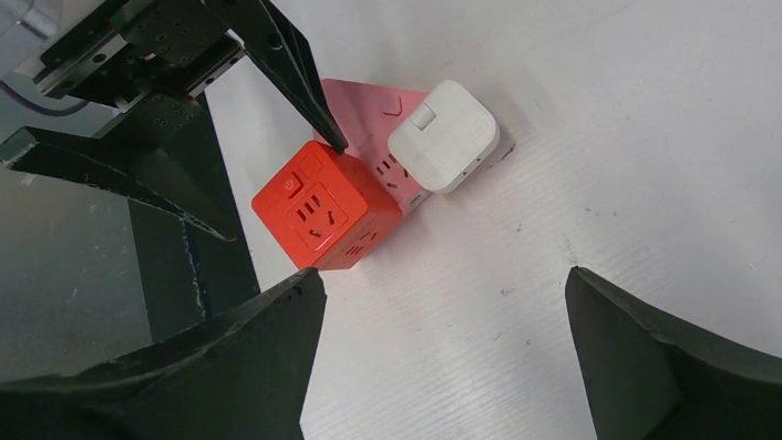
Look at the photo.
Question: If the gripper swept sideways toward the pink power strip, which of its sides, left or right, would the gripper reach last, as seen from the camera?
Answer: left

Question: Were the red cube socket moved across to the gripper's other side, would it appear right of the gripper in the image?
Answer: yes

